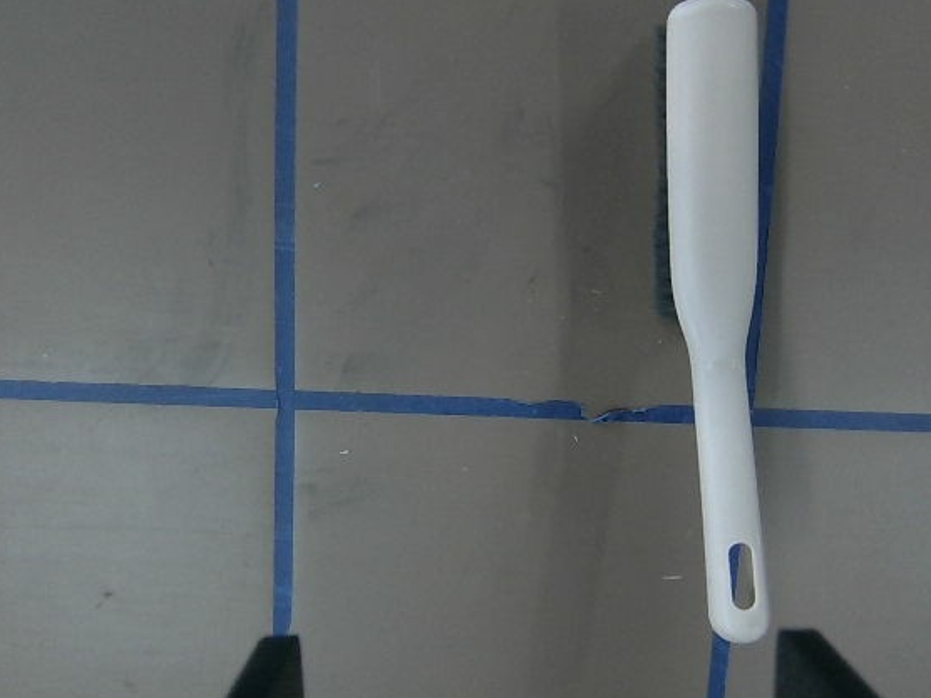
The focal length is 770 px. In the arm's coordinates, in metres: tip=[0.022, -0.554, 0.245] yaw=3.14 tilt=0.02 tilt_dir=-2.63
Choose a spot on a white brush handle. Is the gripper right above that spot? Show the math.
White brush handle: pixel (710, 27)
Where the gripper would land: (493, 442)
Error right in the image: about 0.092 m
Error up in the image: about 0.187 m
Image right, in the arm's axes = (cos(yaw), sin(yaw)) = (cos(3.14), sin(3.14)) = (-1.000, 0.002)
Image up, in the arm's axes = (-sin(yaw), cos(yaw)) = (-0.002, -1.000)
Move = error right * image right + error up * image up = 0.092 * (-1.000, 0.002) + 0.187 * (-0.002, -1.000) = (-0.092, -0.187) m
New position = tip + move = (0.022, -0.554) + (-0.092, -0.187) = (-0.070, -0.741) m
Length of the move = sqrt((-0.092)^2 + (-0.187)^2) = 0.208 m
Lined up (within 0.02 m)? 0.208 >= 0.02, so no
